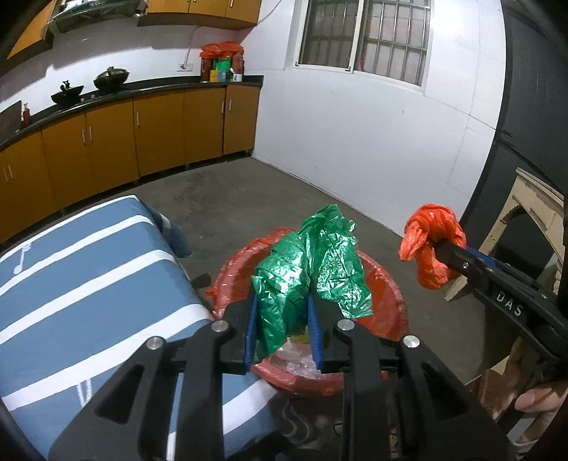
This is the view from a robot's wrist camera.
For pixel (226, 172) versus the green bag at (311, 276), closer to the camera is the green bag at (311, 276).
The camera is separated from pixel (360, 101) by 1.18 meters.
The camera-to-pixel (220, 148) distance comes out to 1.82 meters.
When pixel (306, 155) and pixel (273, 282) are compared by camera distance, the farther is pixel (306, 155).
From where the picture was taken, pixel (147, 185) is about 1.45 meters away.
